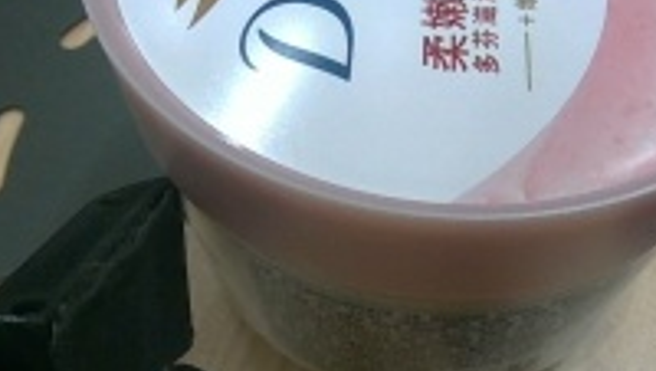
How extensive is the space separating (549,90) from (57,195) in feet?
0.424

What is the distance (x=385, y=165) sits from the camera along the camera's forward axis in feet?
0.220

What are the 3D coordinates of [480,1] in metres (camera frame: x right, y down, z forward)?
(0.016, -0.019, 0.075)

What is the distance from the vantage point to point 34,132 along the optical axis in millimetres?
177

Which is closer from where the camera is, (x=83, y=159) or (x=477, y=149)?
(x=477, y=149)

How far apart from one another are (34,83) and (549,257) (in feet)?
0.507

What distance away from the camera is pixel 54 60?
18.9cm

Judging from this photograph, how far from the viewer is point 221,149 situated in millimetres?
68

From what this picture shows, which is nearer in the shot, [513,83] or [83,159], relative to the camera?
[513,83]

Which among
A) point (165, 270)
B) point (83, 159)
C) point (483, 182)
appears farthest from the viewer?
point (83, 159)

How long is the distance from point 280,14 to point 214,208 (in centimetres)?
2.2

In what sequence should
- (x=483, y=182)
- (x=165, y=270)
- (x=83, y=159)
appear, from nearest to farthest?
1. (x=483, y=182)
2. (x=165, y=270)
3. (x=83, y=159)

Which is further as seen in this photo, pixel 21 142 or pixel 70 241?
pixel 21 142

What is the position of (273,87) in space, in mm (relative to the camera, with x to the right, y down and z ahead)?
(-5, -10, 72)

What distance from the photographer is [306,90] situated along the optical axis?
0.072 m

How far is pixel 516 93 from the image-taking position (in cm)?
7.0

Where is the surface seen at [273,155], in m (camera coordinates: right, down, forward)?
(-0.005, -0.003, 0.069)

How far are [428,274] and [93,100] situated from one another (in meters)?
0.132

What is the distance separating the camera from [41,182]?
17.0cm

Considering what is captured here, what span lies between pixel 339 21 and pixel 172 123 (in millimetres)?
20

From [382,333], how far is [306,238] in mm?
23

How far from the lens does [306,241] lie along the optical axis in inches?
2.90

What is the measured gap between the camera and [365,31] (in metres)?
0.075
